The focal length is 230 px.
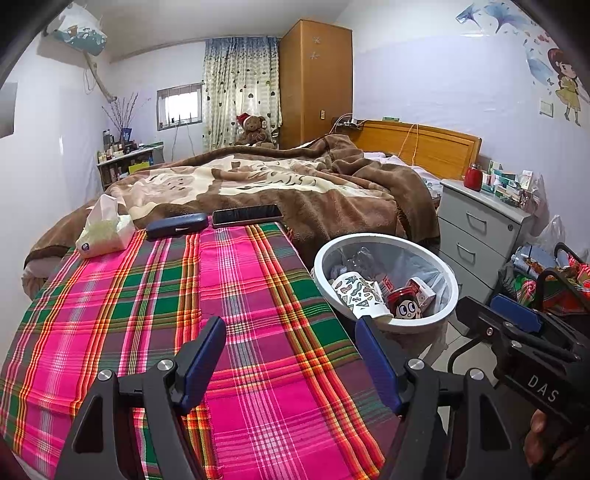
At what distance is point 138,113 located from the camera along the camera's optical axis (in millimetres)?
1797

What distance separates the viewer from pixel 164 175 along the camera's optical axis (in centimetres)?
124.6

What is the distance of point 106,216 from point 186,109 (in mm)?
2547

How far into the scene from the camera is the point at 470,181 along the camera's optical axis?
64.4cm

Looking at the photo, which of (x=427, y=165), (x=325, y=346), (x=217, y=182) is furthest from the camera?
(x=427, y=165)

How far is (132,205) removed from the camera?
752mm

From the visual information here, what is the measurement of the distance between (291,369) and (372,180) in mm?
948

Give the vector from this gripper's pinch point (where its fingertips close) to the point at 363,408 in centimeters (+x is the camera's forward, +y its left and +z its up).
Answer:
(3.4, -6.3, -9.9)

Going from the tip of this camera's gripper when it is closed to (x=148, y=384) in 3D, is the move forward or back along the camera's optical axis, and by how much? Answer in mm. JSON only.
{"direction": "back", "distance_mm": 71}

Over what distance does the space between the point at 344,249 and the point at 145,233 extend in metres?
0.450

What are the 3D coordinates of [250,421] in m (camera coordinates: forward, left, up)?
(0.155, 0.036, -0.138)

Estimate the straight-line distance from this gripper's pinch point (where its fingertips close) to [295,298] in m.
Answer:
0.161

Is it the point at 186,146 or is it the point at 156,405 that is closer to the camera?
the point at 156,405

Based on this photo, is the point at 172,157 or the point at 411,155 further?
the point at 172,157

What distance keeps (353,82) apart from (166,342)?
2.496 m

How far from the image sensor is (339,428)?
0.150m

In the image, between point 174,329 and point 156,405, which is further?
point 174,329

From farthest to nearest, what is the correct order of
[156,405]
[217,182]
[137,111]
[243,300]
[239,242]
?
[137,111], [217,182], [239,242], [243,300], [156,405]

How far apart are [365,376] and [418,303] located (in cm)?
21.2

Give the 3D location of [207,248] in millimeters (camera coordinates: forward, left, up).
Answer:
(394, 155, 20)

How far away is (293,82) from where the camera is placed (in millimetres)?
1765

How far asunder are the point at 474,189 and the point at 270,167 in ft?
3.554

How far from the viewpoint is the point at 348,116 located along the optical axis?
1.787 meters

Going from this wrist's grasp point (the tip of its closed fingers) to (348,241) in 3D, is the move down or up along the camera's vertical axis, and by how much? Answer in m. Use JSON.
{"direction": "up", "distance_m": 0.068}

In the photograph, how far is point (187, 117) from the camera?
2117 millimetres

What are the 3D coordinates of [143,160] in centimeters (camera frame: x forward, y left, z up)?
(193.0, 163.3, 108.5)

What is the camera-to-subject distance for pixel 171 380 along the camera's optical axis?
6.7cm
